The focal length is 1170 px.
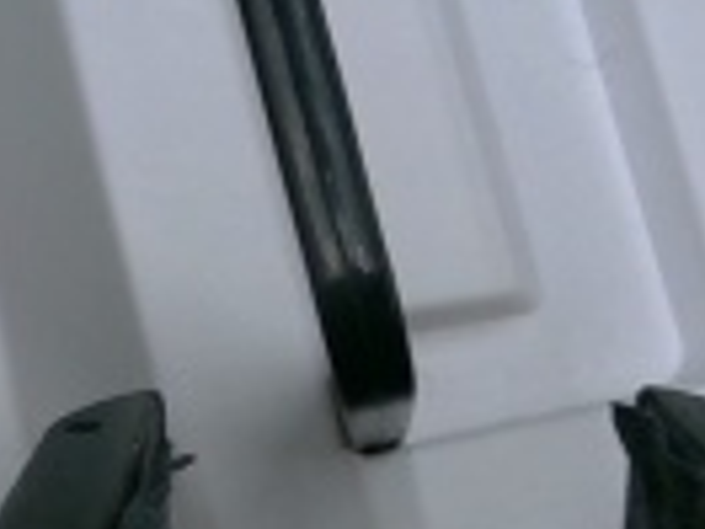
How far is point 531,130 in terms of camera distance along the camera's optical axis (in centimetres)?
15.8

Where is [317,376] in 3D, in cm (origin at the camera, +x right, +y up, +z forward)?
(-0.4, -1.3, 13.1)

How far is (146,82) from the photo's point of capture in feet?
0.44

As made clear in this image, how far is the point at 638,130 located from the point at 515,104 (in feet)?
0.06

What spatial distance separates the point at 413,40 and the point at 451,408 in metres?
0.05

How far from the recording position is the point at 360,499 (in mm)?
129

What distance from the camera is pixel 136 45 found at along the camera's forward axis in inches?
5.37

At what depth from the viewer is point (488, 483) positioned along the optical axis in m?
0.14

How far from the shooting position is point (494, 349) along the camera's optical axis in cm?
14.6

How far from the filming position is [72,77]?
5.23 inches

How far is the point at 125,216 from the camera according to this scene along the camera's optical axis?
13.0 centimetres

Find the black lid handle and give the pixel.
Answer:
(296, 104)

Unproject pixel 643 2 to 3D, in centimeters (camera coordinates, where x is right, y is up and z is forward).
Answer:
(4.0, 3.5, 16.6)

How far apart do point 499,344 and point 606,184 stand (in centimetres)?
3.0
